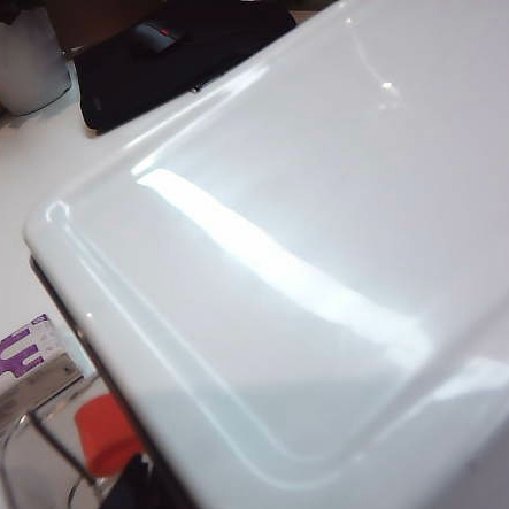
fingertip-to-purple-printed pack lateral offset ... Left: 0.110m
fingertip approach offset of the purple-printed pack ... 0.167m
